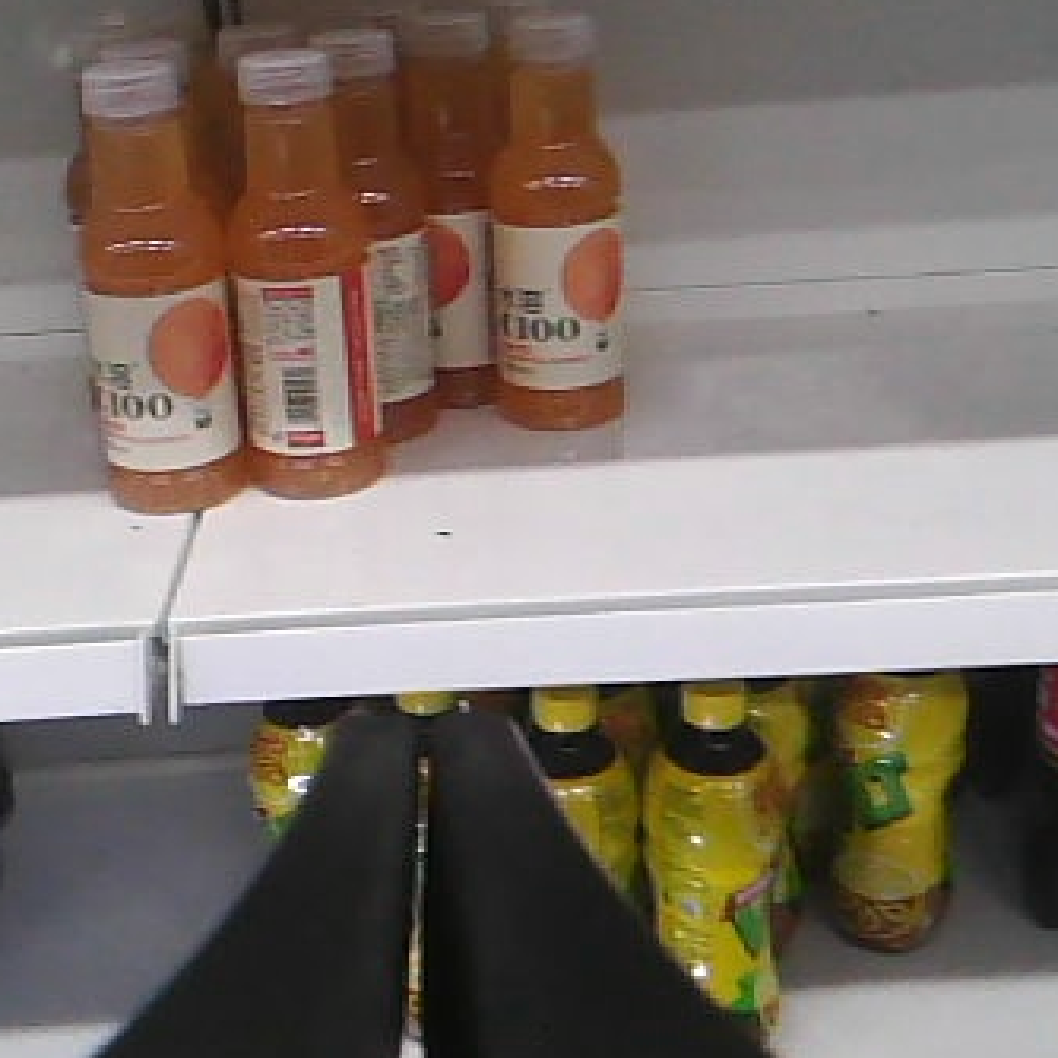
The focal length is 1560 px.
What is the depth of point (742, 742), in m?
0.716
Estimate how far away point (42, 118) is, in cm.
88.2
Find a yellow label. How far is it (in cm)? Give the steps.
Location: (714, 844)
Opposite edges: (654, 890), (768, 890)
Size in the image = 768 − 654 = 114 px
True size ≈ 5.3 cm
Depth = focal length × true size / size in the image = 1560 × 5.3 / 114 = 72.5 cm
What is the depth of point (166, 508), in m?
0.707
